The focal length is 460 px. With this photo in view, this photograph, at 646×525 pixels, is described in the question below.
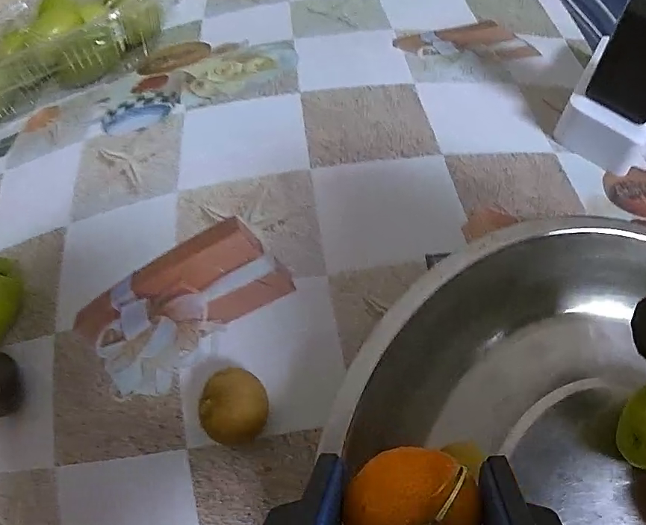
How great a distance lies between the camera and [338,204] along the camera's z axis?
0.688 feet

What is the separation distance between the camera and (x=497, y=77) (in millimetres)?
258

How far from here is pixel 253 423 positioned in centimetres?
14.7

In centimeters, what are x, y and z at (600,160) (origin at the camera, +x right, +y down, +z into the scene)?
(15.0, -6.4, 21.8)

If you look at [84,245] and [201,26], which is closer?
[84,245]

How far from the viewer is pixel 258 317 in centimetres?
18.4

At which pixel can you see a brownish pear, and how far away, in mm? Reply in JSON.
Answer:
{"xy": [233, 405], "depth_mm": 145}

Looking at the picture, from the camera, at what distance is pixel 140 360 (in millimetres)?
179

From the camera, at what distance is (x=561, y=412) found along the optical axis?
15.4 centimetres

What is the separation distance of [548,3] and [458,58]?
135mm

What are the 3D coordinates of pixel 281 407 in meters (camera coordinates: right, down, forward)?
(-0.016, 0.053, 0.166)

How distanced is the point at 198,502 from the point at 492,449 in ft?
0.369

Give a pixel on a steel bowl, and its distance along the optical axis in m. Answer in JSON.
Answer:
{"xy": [399, 328], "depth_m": 0.144}

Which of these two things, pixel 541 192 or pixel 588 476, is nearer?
pixel 588 476

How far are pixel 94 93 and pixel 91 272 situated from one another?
0.151 m

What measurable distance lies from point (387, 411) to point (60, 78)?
31.8 centimetres

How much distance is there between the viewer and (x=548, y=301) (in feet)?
0.561

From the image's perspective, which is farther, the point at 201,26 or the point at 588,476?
the point at 201,26

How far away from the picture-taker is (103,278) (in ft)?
0.658
